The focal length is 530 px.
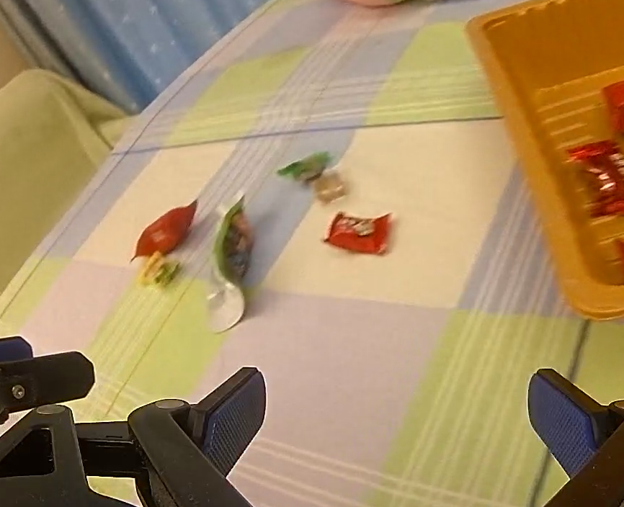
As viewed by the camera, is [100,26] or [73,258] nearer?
[73,258]

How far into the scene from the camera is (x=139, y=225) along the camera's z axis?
52.8 centimetres

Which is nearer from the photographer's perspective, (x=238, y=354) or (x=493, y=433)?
(x=493, y=433)

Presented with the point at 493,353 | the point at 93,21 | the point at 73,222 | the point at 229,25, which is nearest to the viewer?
the point at 493,353

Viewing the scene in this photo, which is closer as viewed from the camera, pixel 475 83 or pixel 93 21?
pixel 475 83

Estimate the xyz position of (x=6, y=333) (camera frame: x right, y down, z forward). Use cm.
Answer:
(-34.5, 8.7, 53.1)

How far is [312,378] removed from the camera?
29.8cm

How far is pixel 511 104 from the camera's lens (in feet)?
0.886

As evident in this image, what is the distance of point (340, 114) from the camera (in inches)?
19.10

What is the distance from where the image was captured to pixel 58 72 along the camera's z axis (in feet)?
4.776

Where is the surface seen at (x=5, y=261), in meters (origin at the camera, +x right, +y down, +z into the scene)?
(-0.848, 0.022, 1.315)

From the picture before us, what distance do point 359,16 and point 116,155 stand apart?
14.73 inches

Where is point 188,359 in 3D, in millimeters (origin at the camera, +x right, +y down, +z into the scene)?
(-86, 72, 360)

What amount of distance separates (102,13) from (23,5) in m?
0.342

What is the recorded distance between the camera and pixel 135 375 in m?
0.375

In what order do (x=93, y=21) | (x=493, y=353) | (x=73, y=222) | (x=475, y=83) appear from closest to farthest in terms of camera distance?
(x=493, y=353), (x=475, y=83), (x=73, y=222), (x=93, y=21)

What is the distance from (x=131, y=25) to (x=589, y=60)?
1.224m

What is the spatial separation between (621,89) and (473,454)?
9.30 inches

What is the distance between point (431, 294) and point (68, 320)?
0.351 m

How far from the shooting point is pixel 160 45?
4.238 feet

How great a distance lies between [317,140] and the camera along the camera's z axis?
1.548 feet

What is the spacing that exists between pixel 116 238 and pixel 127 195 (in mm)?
79

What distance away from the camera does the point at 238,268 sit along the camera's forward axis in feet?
1.235
